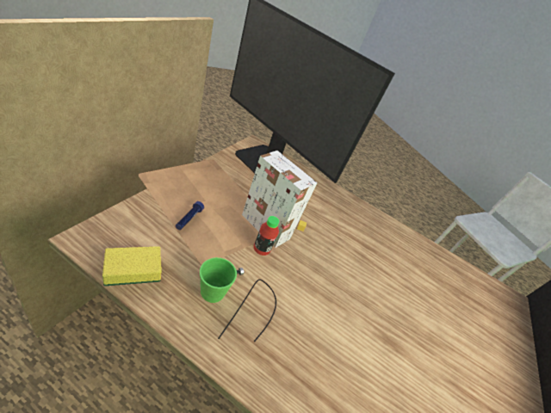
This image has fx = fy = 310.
Input: camera-to-monitor @ 304,89 minus camera-to-sponge @ 132,266? Use a full sentence.
Output: The range offset of the monitor @ 304,89 beyond the sponge @ 132,266 is 0.279 meters.
Input: Give the depth of the box @ 278,194 relative to the camera. Tell me briefly.
Output: The depth at the box @ 278,194 is 0.805 meters.
Input: From where this photo was taken, how far away is the bolt @ 190,215? Use a full sentence.
Output: The z-distance from the camera to the bolt @ 190,215 is 0.851 meters.
Input: Say how much deeper pixel 244,33 sits than pixel 191,206. Use a full sentence.
Output: The depth offset of pixel 244,33 relative to pixel 191,206 is 0.151 meters.
